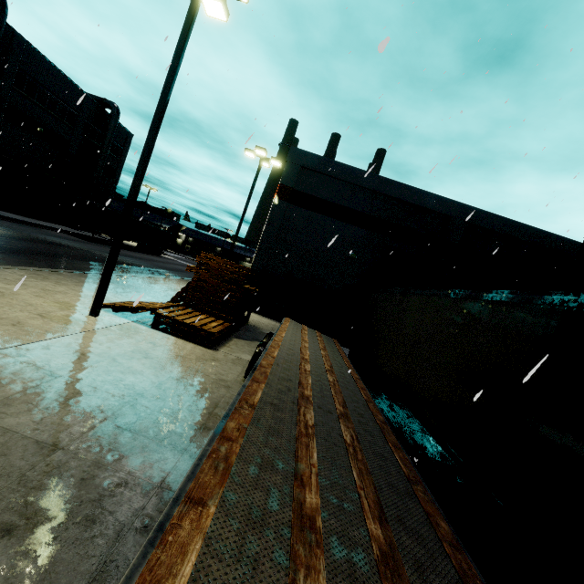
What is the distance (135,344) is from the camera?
23.9 ft

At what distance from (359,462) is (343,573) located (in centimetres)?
127

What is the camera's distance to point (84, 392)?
4.65 meters

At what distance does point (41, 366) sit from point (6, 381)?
694 millimetres

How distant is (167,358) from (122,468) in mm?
3823

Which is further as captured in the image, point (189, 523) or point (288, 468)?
point (288, 468)

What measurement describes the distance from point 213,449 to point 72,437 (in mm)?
2824

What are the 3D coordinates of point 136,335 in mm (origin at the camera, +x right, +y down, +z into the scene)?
(-4217, 1175, 7914)

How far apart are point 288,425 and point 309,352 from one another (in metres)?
3.78

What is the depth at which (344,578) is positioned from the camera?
156cm

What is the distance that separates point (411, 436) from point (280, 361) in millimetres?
5666

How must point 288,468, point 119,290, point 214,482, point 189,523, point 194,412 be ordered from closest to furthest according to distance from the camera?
1. point 189,523
2. point 214,482
3. point 288,468
4. point 194,412
5. point 119,290

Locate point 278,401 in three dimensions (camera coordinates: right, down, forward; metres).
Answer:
(-0.15, 1.26, 3.38)

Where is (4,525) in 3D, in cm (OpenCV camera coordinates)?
(-245, 198, 248)

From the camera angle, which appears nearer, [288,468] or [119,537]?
[288,468]

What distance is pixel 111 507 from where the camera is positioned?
9.70ft

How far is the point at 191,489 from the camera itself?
1661mm

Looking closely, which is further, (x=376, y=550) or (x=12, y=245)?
(x=12, y=245)

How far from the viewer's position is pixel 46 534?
2.53 meters

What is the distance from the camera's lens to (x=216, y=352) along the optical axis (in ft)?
28.8

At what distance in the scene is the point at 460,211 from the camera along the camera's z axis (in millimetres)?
18328

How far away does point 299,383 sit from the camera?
424 centimetres

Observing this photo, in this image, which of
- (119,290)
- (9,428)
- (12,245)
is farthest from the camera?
(12,245)
